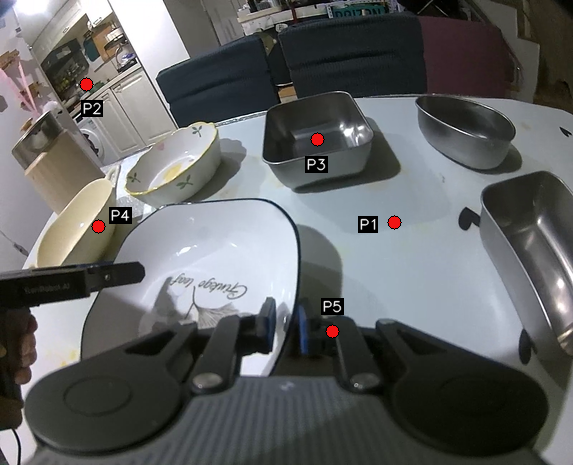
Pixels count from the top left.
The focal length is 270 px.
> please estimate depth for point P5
Roughly 3.4 in.
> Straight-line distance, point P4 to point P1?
That's roughly 12.7 in.
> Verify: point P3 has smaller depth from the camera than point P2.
Yes.
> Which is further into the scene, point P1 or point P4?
Farther: point P4
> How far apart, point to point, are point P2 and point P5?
Around 140.9 in.
